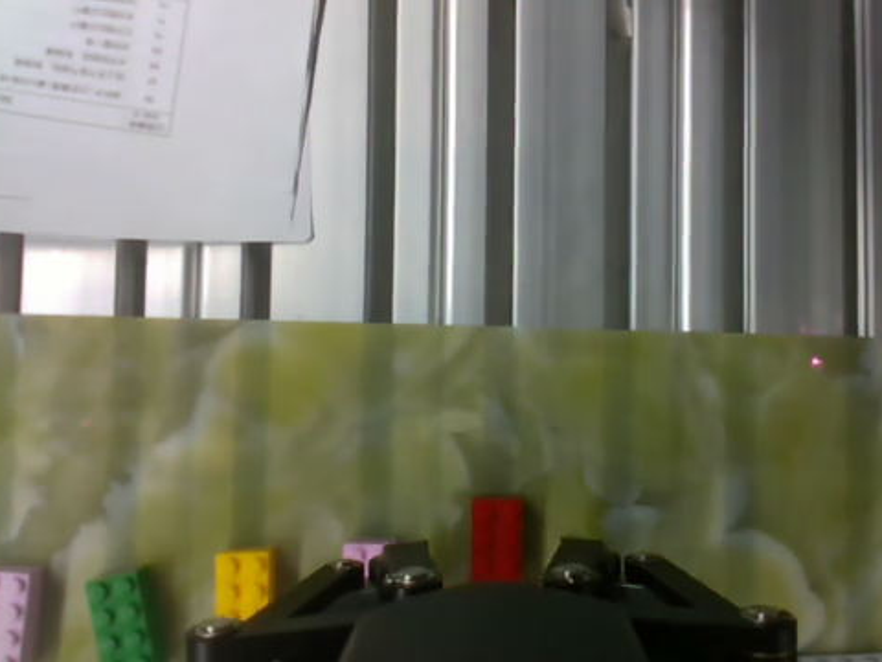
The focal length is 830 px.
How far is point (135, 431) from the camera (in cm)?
26.5
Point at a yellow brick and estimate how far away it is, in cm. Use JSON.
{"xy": [243, 580], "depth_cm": 25.4}
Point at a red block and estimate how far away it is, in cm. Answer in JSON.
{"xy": [497, 512], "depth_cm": 26.0}
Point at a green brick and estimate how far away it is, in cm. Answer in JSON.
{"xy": [122, 594], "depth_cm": 25.2}
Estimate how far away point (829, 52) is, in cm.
28.3
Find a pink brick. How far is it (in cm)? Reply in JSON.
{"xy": [8, 591], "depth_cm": 25.1}
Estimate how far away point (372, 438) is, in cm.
26.8
